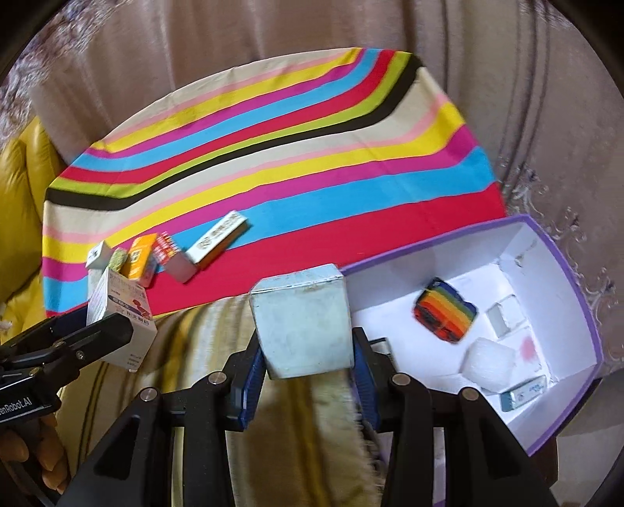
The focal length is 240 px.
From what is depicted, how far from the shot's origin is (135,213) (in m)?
0.377

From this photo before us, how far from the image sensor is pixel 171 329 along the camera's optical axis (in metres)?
0.167

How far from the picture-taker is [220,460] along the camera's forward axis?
43 mm

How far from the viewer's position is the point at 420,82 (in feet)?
0.957

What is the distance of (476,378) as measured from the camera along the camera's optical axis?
0.625 ft

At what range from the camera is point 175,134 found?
500 mm

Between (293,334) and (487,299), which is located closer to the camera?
(293,334)

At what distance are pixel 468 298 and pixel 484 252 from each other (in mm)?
71

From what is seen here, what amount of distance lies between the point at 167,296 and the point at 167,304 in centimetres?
1.1

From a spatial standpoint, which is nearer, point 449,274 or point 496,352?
point 496,352

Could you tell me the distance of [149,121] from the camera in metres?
0.470

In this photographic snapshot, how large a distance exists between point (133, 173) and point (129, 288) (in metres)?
0.518

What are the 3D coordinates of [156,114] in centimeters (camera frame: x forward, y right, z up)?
(46.3, -42.2, 43.3)

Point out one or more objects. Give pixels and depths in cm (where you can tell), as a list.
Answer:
- open purple storage box (585, 312)
- pale grey cube box (302, 312): 9.4 cm

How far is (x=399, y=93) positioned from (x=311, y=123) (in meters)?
0.194

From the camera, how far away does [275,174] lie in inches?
13.49

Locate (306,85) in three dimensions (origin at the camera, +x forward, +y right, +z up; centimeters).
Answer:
(48.3, -0.3, 46.9)

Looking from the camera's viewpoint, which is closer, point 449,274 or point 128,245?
point 449,274
